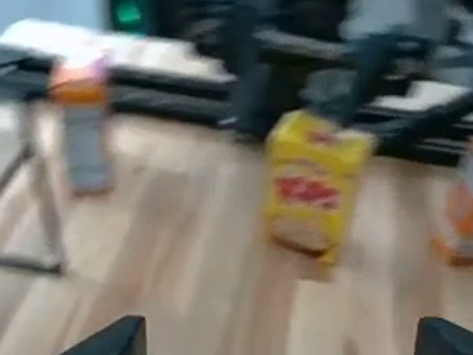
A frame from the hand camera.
width of the yellow box at 320,156 = 7.3cm
the yellow box at 320,156 camera range = 43.4cm
